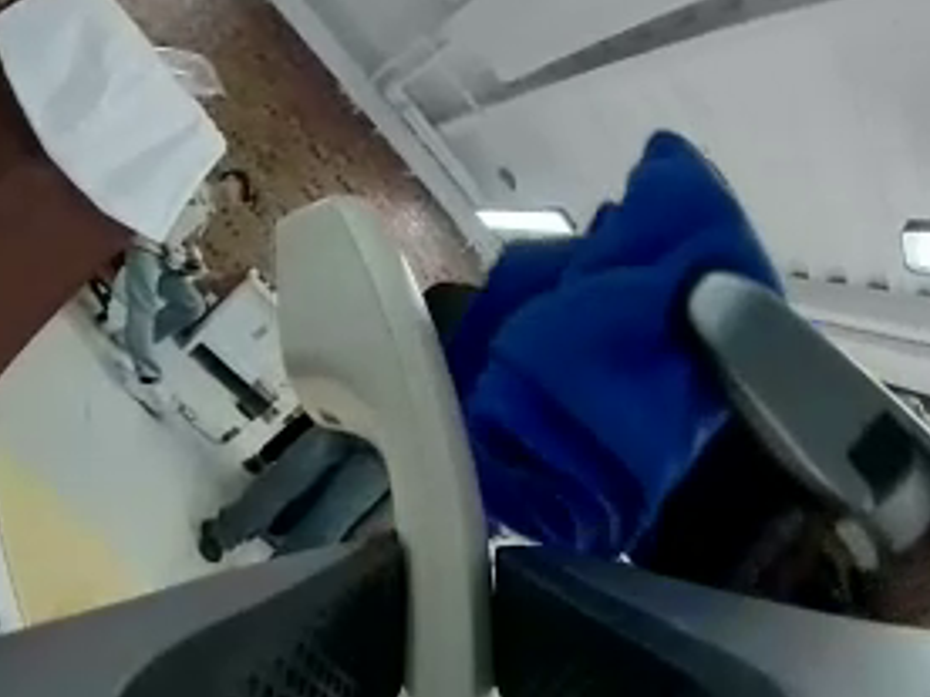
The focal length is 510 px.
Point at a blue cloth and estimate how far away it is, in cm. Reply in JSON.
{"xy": [587, 395], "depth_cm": 12.2}
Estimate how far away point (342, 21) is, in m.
4.091
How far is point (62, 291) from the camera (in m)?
0.793
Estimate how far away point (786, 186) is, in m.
2.181
